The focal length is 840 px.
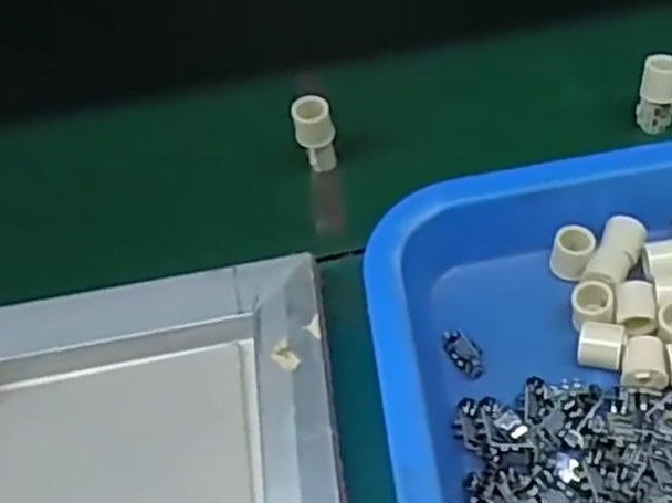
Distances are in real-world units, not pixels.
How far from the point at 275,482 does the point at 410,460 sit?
0.192 feet

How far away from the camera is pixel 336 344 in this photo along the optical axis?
40.4 centimetres

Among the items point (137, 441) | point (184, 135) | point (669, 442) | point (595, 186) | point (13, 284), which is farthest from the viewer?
point (184, 135)

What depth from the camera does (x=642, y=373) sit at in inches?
13.35

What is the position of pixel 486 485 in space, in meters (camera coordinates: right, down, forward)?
(0.061, 0.095, 0.330)

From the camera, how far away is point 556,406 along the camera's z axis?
0.34 m

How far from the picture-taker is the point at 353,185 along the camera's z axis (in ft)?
1.54

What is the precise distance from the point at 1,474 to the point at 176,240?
1.015 feet

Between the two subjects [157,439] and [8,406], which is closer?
[8,406]

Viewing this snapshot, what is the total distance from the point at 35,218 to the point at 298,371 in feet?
0.96

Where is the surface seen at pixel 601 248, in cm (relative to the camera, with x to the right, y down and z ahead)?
(12.5, -0.2, 38.1)

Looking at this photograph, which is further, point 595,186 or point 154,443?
point 154,443

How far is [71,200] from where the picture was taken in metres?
0.63

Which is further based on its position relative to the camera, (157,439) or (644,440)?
(157,439)

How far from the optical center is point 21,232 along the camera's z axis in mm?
571

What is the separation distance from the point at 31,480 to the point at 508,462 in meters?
0.25

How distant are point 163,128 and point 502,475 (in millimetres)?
484

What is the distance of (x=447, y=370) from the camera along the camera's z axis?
0.37m

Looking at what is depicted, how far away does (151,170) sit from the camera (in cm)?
68.6

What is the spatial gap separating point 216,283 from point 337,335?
0.06 m

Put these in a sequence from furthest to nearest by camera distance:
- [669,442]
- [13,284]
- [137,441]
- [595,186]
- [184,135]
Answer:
1. [184,135]
2. [13,284]
3. [137,441]
4. [595,186]
5. [669,442]

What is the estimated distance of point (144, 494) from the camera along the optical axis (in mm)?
491

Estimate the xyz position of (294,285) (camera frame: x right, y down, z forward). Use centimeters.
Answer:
(-1.8, 1.6, 39.3)
